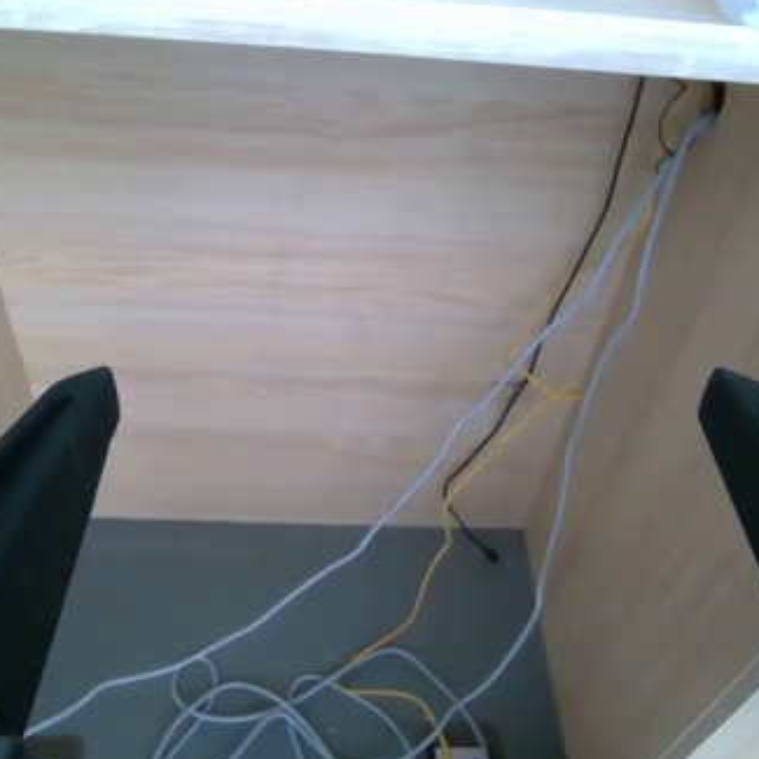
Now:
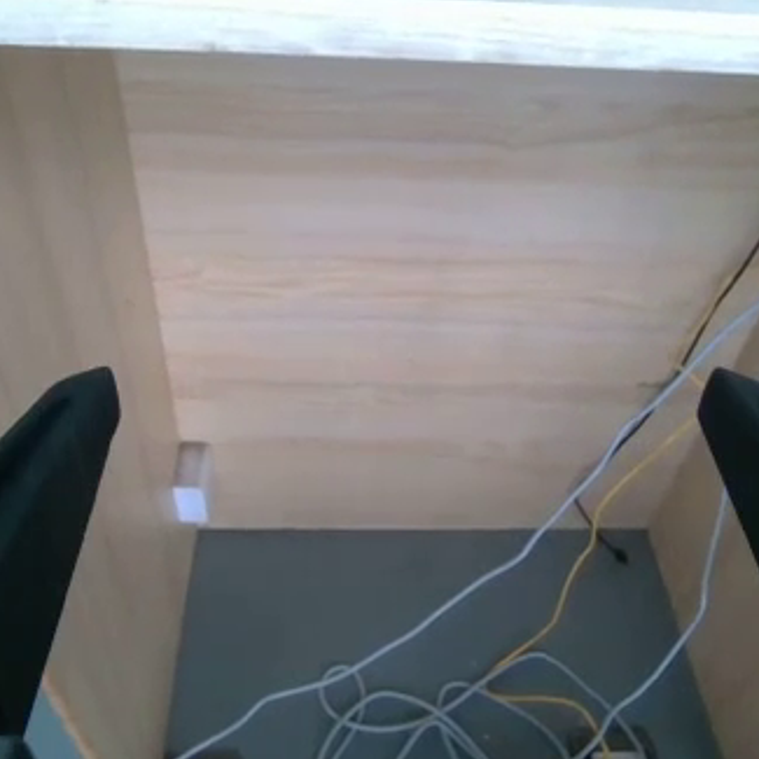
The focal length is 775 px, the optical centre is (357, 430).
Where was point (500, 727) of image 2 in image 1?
[347, 720]
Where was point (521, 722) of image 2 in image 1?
[369, 716]
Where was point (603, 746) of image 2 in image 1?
[442, 741]
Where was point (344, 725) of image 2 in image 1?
[190, 714]
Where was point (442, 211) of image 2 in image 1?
[270, 201]
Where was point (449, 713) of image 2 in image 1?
[297, 705]
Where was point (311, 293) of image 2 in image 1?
[152, 278]
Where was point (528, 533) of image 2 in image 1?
[402, 530]
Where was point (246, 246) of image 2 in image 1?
[80, 229]
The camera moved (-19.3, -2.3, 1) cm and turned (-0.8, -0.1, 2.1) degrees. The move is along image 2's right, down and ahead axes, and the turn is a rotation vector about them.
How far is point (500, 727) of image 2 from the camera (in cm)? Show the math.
In image 1: (347, 720)
Lens distortion: small
With the camera's turn undone = (347, 720) rotated by (0.8, 0.1, -2.1) degrees = (359, 708)
Parallax in x = 359 - 500 = -141 px
Pixels from centre = 359 - 357 = 2 px
Depth = (focal length * move right - pixels from centre * move ahead) / parallax = (775 * (-19.3) - 2 * 1) / (-141) = (-14957.5 - 2) / (-141) = -14959.5 / (-141) = 106.1 cm
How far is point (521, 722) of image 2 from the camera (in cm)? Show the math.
In image 1: (369, 716)
Lens distortion: small
With the camera's turn undone = (369, 716) rotated by (0.8, 0.1, -2.1) degrees = (381, 703)
Parallax in x = 381 - 521 = -140 px
Pixels from centre = 381 - 357 = 24 px
Depth = (focal length * move right - pixels from centre * move ahead) / parallax = (775 * (-19.3) - 24 * 1) / (-140) = (-14957.5 - 24) / (-140) = -14981.5 / (-140) = 107.0 cm
